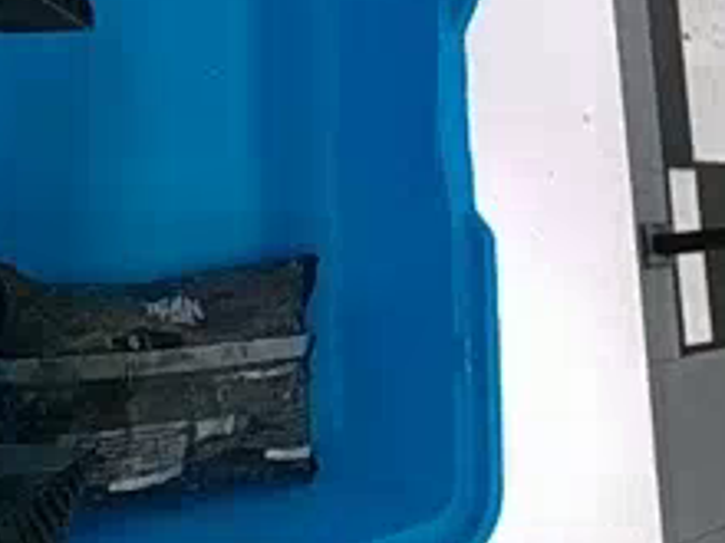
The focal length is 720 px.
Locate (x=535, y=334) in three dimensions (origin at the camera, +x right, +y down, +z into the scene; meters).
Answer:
(0.090, 0.032, 0.378)

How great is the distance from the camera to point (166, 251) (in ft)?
0.908

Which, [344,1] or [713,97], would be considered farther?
[713,97]

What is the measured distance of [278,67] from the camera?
0.997 ft

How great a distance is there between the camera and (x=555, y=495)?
37.7 cm

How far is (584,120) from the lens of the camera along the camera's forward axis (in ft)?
1.337

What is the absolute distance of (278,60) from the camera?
304 millimetres

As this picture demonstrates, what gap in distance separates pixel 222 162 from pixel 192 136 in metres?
0.016

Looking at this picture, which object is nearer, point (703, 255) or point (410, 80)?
point (410, 80)

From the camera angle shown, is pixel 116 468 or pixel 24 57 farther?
pixel 24 57

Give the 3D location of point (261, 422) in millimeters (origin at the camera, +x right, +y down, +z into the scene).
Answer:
(-35, 52, 251)

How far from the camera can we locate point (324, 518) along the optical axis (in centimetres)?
25.5

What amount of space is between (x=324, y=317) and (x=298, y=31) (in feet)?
0.411

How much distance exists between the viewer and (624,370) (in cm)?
41.1

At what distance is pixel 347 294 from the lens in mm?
306

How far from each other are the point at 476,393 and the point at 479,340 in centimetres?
1.9

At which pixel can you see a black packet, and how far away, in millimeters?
(156, 393), 228 millimeters

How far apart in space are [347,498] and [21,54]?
0.663ft
